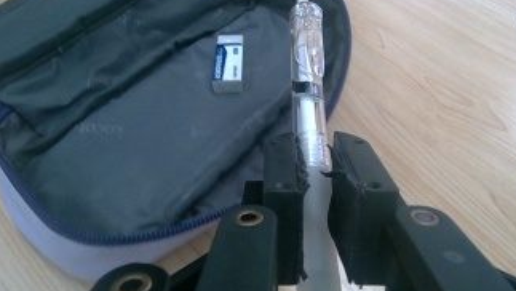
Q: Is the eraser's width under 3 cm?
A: yes
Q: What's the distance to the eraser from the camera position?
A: Maybe 21.1 cm.
